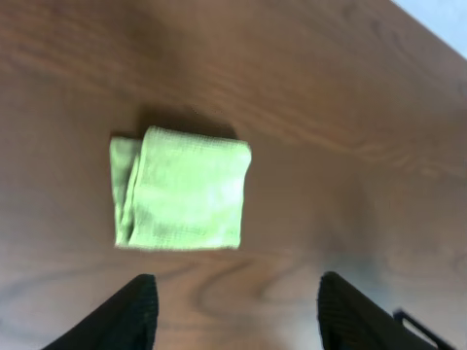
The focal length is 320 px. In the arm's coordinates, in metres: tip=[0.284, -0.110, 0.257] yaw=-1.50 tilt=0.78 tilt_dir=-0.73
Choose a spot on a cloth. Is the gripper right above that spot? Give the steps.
Cloth: at (178, 171)
Spot straight below the gripper: (75, 220)
Gap right in the picture ~ 0.084 m
Gap up in the picture ~ 0.050 m
Picture right, in the arm's axes = (cos(yaw), sin(yaw)) = (cos(-1.50), sin(-1.50)) = (0.071, -0.997)
Picture up, in the arm's axes = (-sin(yaw), cos(yaw)) = (0.997, 0.071)
Move = gap right * picture right + gap up * picture up = 0.084 * (0.071, -0.997) + 0.050 * (0.997, 0.071) = (0.056, -0.080) m
Target = tip + move = (0.284, -0.110) + (0.056, -0.080) = (0.340, -0.190) m
Length of the move = sqrt(0.056**2 + (-0.080)**2) = 0.098 m
Lined up (within 0.02 m)? 0.098 >= 0.02, so no
